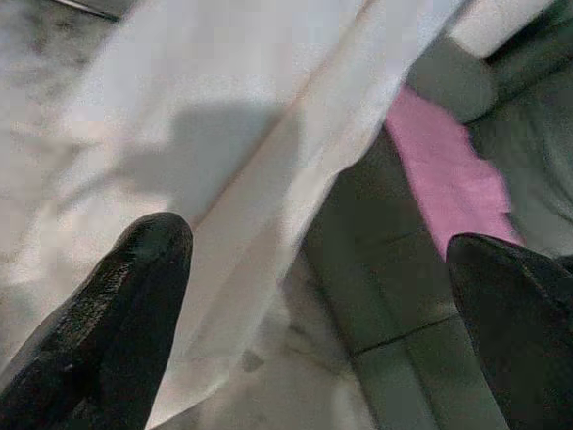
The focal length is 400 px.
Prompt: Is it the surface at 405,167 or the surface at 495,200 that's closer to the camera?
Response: the surface at 405,167

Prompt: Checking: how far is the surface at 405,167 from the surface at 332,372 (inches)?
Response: approximately 20.5 inches

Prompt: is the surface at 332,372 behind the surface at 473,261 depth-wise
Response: yes

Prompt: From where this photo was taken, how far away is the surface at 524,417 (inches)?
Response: approximately 2.9 inches

